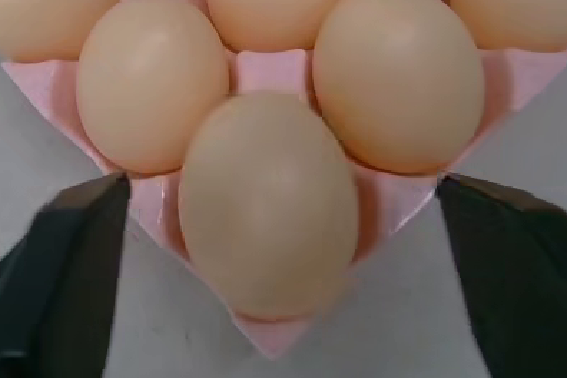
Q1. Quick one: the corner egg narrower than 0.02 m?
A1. nope

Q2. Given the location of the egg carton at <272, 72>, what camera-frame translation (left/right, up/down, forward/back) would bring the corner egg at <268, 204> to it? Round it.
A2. 0.00 m right, 0.03 m up, 0.03 m forward

